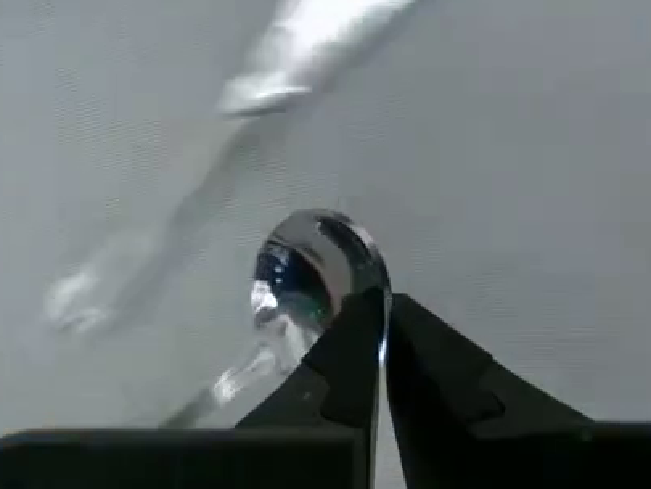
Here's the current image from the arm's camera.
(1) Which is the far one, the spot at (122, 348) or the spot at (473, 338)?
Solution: That would be the spot at (122, 348).
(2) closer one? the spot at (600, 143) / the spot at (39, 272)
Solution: That's the spot at (600, 143).
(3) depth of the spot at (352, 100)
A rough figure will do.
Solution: Roughly 6 inches.
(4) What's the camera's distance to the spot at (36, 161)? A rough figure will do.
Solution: Estimated at 7 inches.
